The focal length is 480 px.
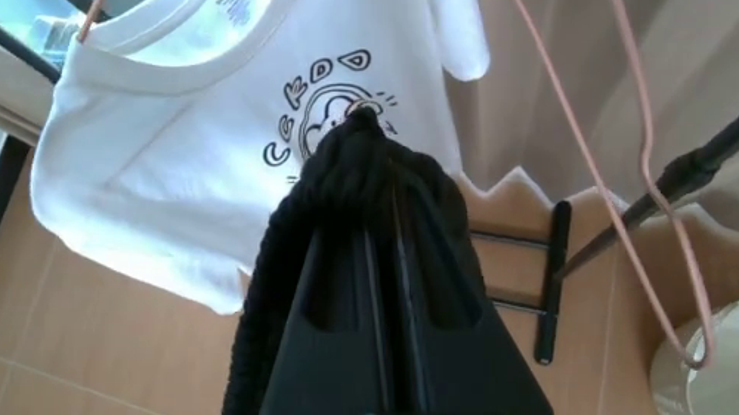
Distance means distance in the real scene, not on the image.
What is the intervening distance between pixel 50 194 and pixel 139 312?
1200 mm

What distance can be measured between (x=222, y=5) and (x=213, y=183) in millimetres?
195

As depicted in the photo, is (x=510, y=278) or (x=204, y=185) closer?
(x=204, y=185)

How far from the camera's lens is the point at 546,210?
1.268 m

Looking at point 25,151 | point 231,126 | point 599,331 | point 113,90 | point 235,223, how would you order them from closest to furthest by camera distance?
point 113,90
point 231,126
point 235,223
point 599,331
point 25,151

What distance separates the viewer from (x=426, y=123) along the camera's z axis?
0.678m

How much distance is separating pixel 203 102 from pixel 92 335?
1314 mm

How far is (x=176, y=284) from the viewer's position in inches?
20.15

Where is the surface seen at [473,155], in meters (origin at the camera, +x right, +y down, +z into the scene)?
(0.210, -0.108, 0.995)

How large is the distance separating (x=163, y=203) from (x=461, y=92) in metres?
0.473

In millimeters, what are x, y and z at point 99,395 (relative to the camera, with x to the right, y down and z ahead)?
(-779, 543, 1336)

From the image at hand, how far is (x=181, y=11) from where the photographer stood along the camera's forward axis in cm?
32.7

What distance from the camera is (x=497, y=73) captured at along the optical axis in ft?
2.421

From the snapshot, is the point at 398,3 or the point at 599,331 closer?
the point at 398,3

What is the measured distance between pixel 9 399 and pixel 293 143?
146.6 centimetres

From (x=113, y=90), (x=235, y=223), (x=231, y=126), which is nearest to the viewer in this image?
(x=113, y=90)

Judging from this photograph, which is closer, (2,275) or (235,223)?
(235,223)

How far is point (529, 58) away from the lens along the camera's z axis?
2.555 feet

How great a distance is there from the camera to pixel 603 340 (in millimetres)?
1155

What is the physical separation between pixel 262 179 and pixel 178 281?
14.3 centimetres

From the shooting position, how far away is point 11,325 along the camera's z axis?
4.785 ft

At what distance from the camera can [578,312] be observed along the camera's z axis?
3.890 feet

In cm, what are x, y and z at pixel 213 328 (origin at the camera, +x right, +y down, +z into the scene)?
(-44.5, 34.3, 134.2)
